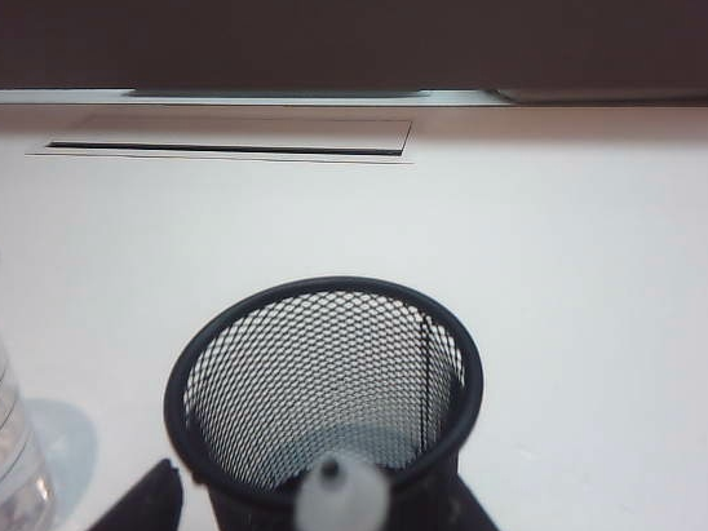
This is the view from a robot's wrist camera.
Which of these two is further from the camera: the spot at pixel (21,494), the spot at pixel (522,91)? -> The spot at pixel (522,91).
How far does the camera sit from the holder @ (323,386) (centimeters)? -> 22.8 centimeters.
Find the depth of the spot at pixel (585,67). Report lengths in centimeters. -> 59.8 centimeters.
How far off is the spot at pixel (408,178) from whoever took this picture (centimeters)? -> 50.0 centimeters.
Taking the spot at pixel (142,451) as the closer one, how much farther is the spot at pixel (348,102) (centimeters)? -> 40.6 centimeters.
What's the distance to the spot at pixel (104,434) from the camera position (centimeters)? -> 28.4 centimeters.
how far between the holder @ (323,386) and the spot at pixel (408,178)
Report lengths in centimeters. -> 30.3 centimeters.
If I drew a straight line from the spot at pixel (348,102) to the spot at pixel (585,67), how long would it be (centimeters)? -> 25.8 centimeters.
